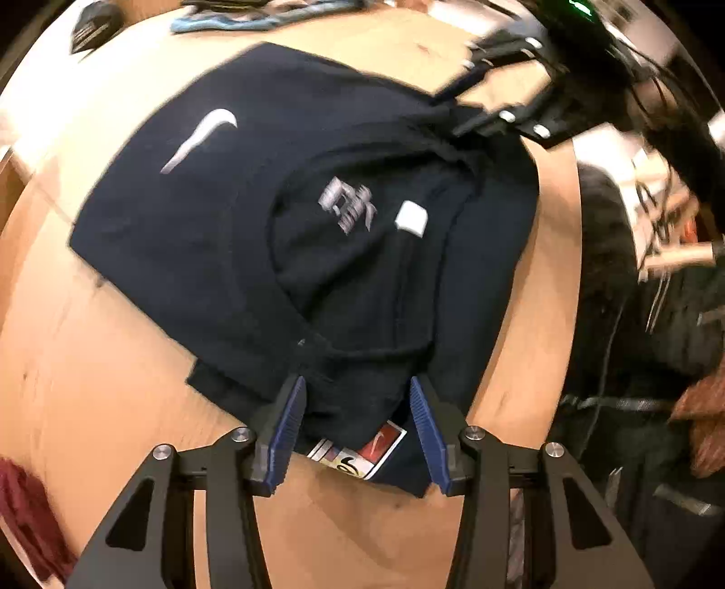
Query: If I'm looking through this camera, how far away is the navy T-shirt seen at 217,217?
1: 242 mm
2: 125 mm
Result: 2: 125 mm
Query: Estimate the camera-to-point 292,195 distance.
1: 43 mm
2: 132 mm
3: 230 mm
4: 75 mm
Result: 2: 132 mm
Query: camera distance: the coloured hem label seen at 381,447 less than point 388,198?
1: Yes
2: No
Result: 1: Yes
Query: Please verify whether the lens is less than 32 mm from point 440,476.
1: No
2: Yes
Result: 1: No
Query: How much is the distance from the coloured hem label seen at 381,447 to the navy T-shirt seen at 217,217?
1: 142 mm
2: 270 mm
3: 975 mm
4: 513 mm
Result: 1: 142 mm
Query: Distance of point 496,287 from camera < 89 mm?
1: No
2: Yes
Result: 1: No
